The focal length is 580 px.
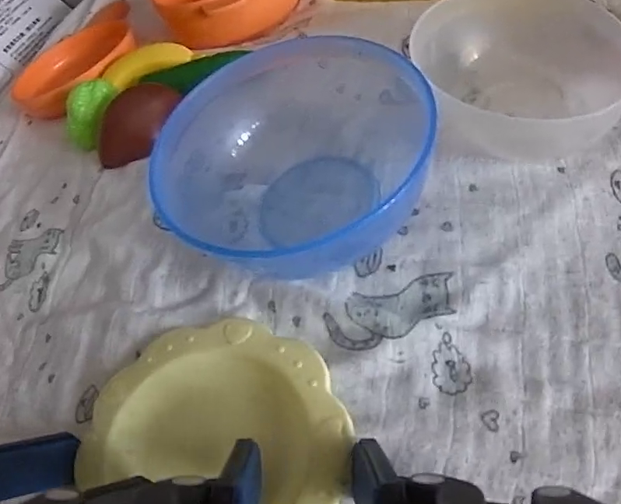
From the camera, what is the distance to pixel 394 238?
0.697 ft

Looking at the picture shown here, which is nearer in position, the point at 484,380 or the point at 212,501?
the point at 212,501

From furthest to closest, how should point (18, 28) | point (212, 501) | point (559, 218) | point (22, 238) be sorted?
point (18, 28) → point (22, 238) → point (559, 218) → point (212, 501)

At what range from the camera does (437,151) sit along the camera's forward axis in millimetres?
233

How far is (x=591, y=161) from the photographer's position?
0.690ft

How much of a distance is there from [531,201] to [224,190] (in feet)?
0.391

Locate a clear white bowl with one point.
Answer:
(523,66)

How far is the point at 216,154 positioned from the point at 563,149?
135 millimetres

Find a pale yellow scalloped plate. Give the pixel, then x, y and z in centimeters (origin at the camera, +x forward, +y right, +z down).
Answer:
(208, 416), at (16.6, -3.1, 4.9)

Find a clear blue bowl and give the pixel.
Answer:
[293, 152]

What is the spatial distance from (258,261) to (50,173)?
0.635 ft

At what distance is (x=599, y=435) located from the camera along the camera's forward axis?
0.150m

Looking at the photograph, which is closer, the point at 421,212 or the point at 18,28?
the point at 421,212

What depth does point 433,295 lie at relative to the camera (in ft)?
0.636

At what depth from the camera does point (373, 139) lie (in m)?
0.241

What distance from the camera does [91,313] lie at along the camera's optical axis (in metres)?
0.231

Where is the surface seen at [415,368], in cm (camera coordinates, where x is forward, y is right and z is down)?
(18.0, 3.3, 3.7)

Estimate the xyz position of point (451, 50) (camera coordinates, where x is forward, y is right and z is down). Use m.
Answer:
(0.230, 0.059, -0.086)

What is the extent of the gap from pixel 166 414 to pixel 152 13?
32.5cm

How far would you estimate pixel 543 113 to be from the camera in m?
0.231
